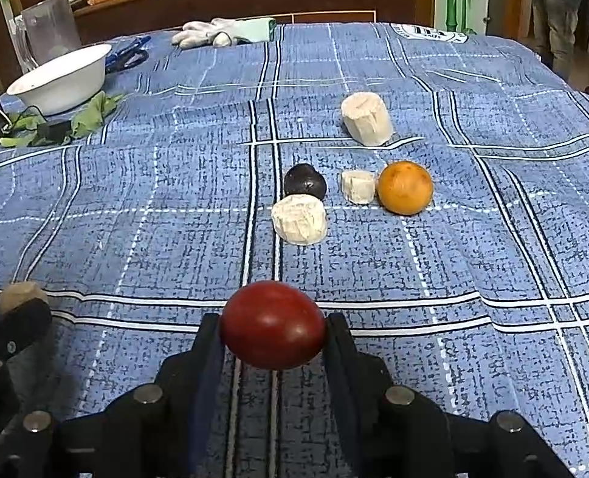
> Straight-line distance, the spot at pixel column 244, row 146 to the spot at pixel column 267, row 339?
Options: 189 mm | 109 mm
189 mm
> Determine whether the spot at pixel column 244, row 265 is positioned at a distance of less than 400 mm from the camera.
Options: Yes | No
Yes
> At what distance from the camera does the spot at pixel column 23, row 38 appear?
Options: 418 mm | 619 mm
418 mm
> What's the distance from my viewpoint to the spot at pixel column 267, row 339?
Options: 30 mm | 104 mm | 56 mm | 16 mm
104 mm
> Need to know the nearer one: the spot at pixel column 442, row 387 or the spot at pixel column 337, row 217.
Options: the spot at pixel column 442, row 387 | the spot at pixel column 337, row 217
the spot at pixel column 442, row 387
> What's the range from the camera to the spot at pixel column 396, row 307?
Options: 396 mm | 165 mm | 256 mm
165 mm
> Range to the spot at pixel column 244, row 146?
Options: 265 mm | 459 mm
265 mm
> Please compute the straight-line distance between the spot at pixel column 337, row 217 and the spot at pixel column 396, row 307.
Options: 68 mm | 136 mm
68 mm
